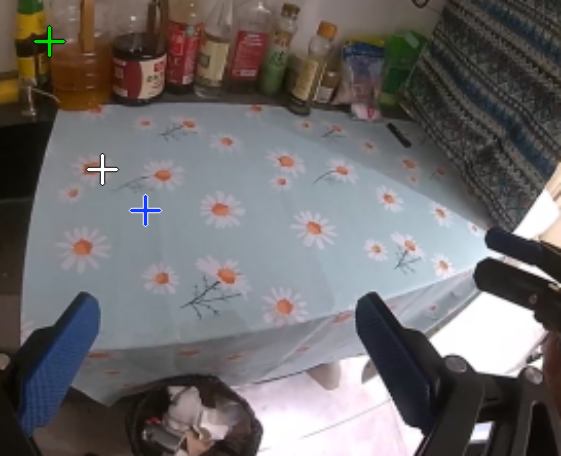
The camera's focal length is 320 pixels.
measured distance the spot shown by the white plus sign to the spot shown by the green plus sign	271 millimeters
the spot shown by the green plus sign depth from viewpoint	363 millimeters
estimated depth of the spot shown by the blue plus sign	377 millimeters
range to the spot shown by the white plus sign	393 millimeters
